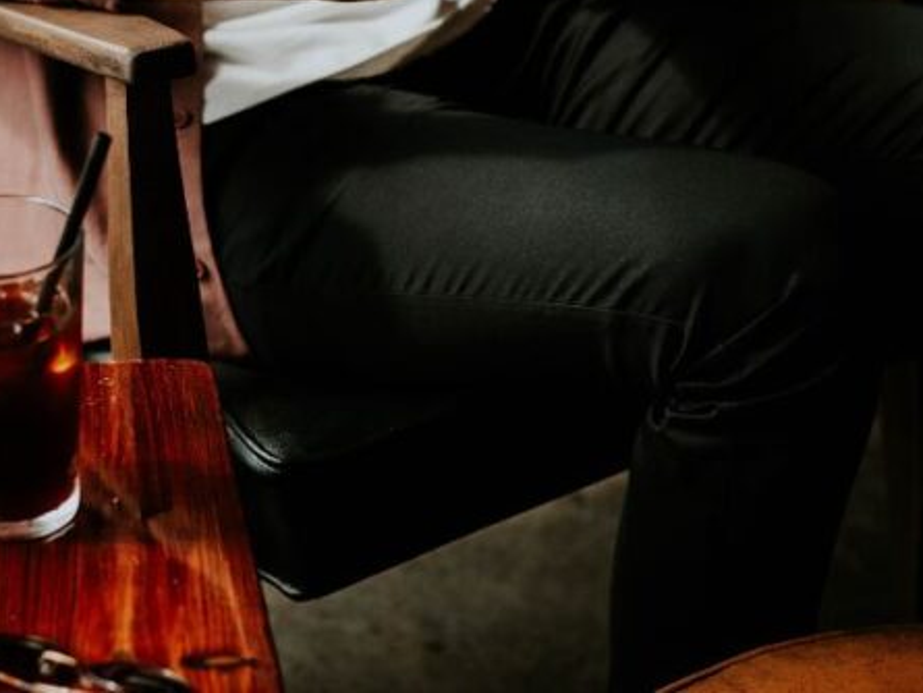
Q1. From the camera's point of view, is the black drinking straw at <73, 218> or the spot at pixel <287, 449> farther away? Reply in plain English.
A1. Of the spot at pixel <287, 449> and the black drinking straw at <73, 218>, the more remote from the camera is the spot at pixel <287, 449>.

Q2. From the camera's point of view, is the spot at pixel <758, 403> or the spot at pixel <484, 21> farther away? Reply in plain English.
A2. Of the spot at pixel <484, 21> and the spot at pixel <758, 403>, the more remote from the camera is the spot at pixel <484, 21>.

Q3. Can you tell how far the spot at pixel <173, 519> is from the camera? (Unit: m) Reply in plain English.
A3. Seen from the camera, the spot at pixel <173, 519> lies at a depth of 1.4 metres.

Q4. Give me the direct distance from the spot at pixel <758, 403> to the spot at pixel <173, 519>. (Unit: m) Reply in plain English.
A4. Between the spot at pixel <758, 403> and the spot at pixel <173, 519>, the distance is 0.4 metres.

Q5. I want to know how far the black drinking straw at <73, 218> is from the spot at pixel <287, 449>. (Unit: m) Reply in plain English.
A5. Measured in 3D, the distance from the black drinking straw at <73, 218> to the spot at pixel <287, 449> is 0.3 metres.

